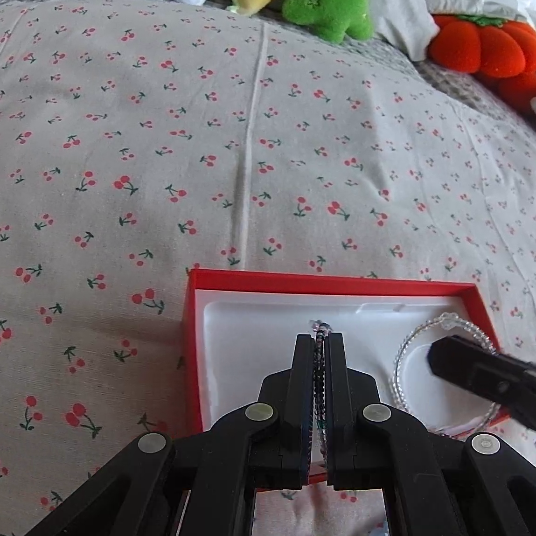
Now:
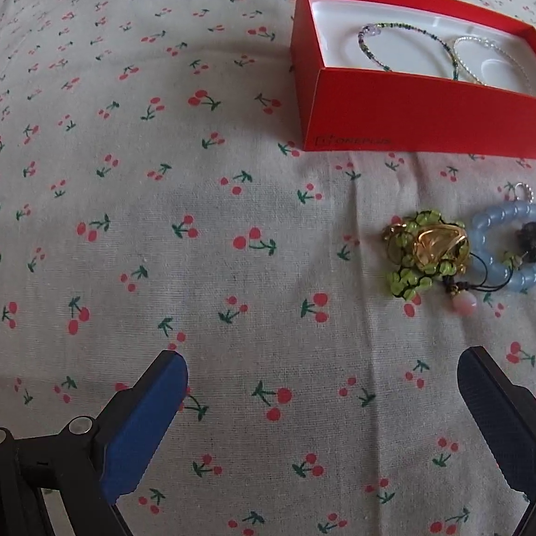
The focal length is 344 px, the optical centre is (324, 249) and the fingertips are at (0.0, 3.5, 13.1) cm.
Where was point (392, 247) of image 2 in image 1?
out of view
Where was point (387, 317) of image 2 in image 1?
out of view
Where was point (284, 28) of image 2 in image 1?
[175, 291]
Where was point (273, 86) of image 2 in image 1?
[159, 396]
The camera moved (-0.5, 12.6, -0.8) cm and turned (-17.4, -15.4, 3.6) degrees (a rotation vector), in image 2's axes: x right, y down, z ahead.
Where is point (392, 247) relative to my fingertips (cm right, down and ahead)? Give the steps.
Match in image 1: out of view, so can't triangulate
Depth by eye ≈ 16.2 cm
Right of the camera = (x − centre x) × depth ÷ focal length = (392 − 324) × 16.2 ÷ 344 = 3.2 cm
Down from the camera = (y − centre y) × depth ÷ focal length = (247 − 249) × 16.2 ÷ 344 = -0.1 cm
From the fingertips = (right, down, depth) − fingertips = (3.2, -0.1, 16.2) − (0.0, 3.5, 13.1) = (3.2, -3.6, 3.1) cm
Would the fingertips close on that exact spot? no
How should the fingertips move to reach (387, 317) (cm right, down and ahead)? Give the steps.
Match in image 1: out of view, so can't triangulate
Depth by eye ≈ 14.9 cm
Right of the camera = (x − centre x) × depth ÷ focal length = (387 − 324) × 14.9 ÷ 344 = 2.7 cm
Down from the camera = (y − centre y) × depth ÷ focal length = (317 − 249) × 14.9 ÷ 344 = 2.9 cm
From the fingertips = (right, down, depth) − fingertips = (2.7, 2.9, 14.9) − (0.0, 3.5, 13.1) = (2.7, -0.6, 1.8) cm
Would the fingertips close on that exact spot? no
